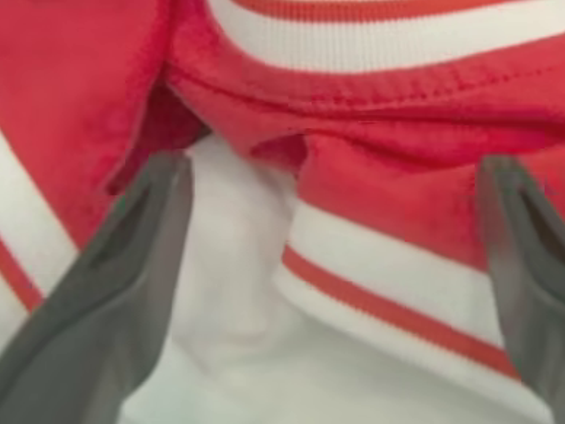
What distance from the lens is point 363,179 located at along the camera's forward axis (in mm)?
109

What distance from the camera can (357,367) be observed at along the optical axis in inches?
4.74

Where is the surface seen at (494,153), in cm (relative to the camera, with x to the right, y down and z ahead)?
(3.2, -0.9, 10.5)

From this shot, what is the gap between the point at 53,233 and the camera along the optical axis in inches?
4.83

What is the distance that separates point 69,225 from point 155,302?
0.037m

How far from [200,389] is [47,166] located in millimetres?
46

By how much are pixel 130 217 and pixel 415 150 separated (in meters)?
0.044

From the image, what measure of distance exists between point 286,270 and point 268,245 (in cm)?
1.5

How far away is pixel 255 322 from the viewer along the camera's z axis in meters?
0.124

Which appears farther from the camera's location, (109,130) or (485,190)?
(109,130)

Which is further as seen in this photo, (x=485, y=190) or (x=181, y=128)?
(x=181, y=128)

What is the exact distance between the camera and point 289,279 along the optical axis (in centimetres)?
11.3

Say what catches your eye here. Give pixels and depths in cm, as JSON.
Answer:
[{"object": "garment", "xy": [195, 73], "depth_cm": 11.9}]

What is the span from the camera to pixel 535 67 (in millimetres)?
102

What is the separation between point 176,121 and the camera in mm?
133

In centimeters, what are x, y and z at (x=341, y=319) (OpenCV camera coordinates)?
(0.9, 1.6, 11.0)

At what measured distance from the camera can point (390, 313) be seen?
109 millimetres
